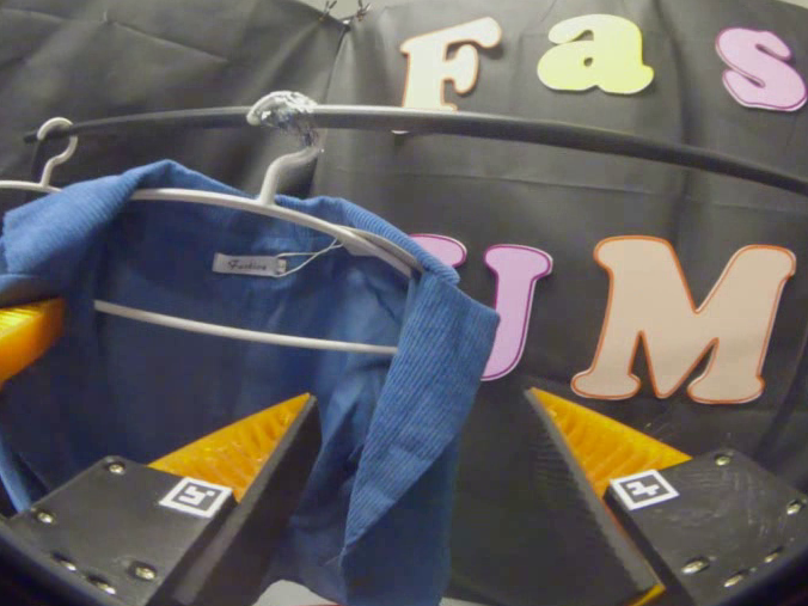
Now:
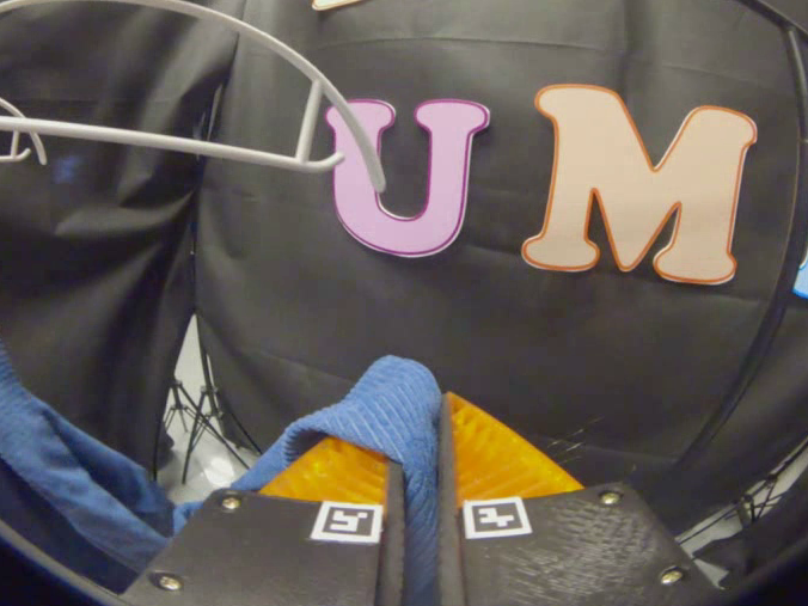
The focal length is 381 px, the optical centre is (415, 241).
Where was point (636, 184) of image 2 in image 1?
[679, 325]
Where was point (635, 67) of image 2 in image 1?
[687, 209]
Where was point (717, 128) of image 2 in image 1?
[759, 266]
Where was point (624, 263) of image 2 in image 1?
[661, 391]
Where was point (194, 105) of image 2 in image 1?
hidden
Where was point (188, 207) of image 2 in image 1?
hidden
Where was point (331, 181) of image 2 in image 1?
hidden
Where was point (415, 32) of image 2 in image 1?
[487, 170]
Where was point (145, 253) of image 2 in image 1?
hidden
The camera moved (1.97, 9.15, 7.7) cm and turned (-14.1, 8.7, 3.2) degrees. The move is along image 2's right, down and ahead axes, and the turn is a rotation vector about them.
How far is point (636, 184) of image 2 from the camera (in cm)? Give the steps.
Match in image 1: (679, 325)
Lens distortion: too large to triangulate
Depth ≈ 47.8 cm
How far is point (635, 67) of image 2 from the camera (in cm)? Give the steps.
Match in image 1: (687, 209)
Lens distortion: too large to triangulate
Depth ≈ 45.3 cm
